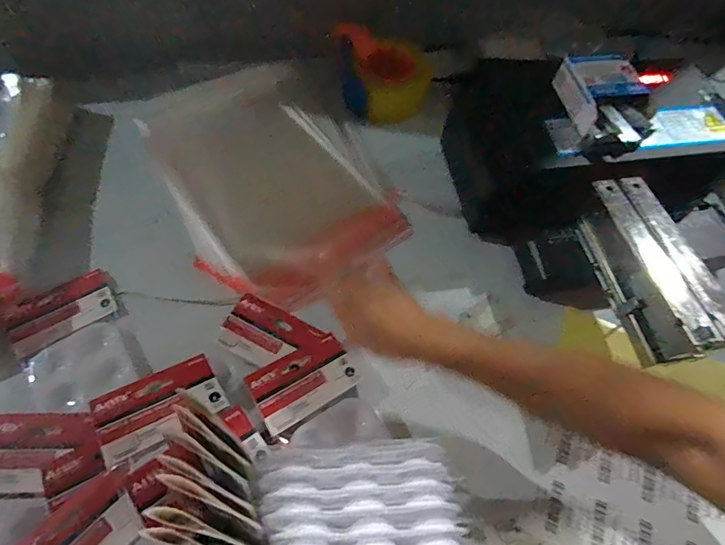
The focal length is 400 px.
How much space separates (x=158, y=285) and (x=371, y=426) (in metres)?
0.285

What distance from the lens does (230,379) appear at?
1.259 feet

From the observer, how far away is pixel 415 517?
252 millimetres

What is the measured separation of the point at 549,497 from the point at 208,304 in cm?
39.1

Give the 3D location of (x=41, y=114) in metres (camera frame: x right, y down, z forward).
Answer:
(-0.408, -0.201, 0.504)

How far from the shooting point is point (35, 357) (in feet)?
1.327

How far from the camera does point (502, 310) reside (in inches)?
17.82

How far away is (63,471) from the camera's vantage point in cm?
33.8

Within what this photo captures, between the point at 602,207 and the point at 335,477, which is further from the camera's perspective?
the point at 602,207

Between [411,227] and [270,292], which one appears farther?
[411,227]

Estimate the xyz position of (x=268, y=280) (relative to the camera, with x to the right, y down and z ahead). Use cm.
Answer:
(-10.7, 0.9, 45.2)

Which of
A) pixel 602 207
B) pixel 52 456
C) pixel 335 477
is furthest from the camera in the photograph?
pixel 602 207

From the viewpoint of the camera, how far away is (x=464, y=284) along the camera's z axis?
1.553ft

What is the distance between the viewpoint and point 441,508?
0.841 ft

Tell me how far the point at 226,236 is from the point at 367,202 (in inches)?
7.10

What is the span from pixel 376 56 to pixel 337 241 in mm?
299

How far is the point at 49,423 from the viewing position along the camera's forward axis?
0.363m

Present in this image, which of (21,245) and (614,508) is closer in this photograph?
(614,508)

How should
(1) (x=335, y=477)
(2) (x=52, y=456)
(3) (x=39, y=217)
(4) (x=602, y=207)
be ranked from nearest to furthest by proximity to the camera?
(1) (x=335, y=477) → (2) (x=52, y=456) → (4) (x=602, y=207) → (3) (x=39, y=217)

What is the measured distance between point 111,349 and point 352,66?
1.605 feet

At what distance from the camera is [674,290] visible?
0.350 meters

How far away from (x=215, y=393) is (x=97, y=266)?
22.8cm

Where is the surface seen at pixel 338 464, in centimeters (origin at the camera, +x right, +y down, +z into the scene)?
(-1.6, 12.5, 25.9)
